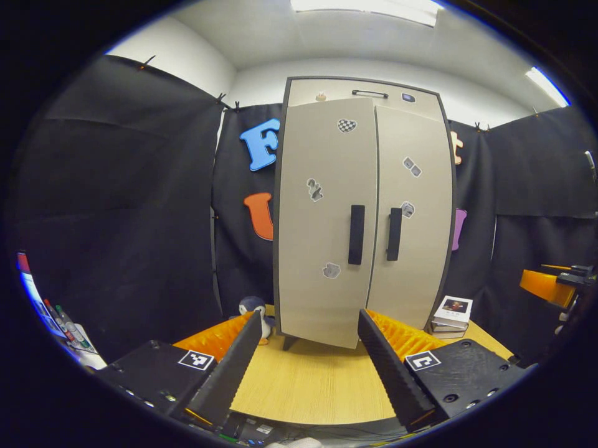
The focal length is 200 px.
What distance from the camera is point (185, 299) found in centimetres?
93.6

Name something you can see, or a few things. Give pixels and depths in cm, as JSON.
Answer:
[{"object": "shoe cabinet", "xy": [363, 218], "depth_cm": 40.7}]

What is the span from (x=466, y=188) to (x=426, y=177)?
85.8 cm

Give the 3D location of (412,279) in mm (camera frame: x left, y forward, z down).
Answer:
(-301, 453, 171)

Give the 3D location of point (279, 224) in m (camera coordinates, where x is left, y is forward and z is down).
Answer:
(0.052, 0.524, 0.001)

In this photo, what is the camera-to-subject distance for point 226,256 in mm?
1249

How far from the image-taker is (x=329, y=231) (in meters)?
0.46

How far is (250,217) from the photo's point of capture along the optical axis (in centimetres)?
120.9

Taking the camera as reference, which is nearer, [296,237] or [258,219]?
[296,237]

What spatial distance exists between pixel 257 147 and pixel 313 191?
86.6 centimetres

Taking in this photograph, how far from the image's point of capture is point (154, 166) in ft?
2.34

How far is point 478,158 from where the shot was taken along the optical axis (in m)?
0.86

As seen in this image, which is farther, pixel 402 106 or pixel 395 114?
pixel 402 106

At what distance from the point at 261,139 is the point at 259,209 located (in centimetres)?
49.7

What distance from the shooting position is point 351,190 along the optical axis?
0.42 metres

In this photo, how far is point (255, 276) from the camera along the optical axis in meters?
1.24

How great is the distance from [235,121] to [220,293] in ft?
4.42
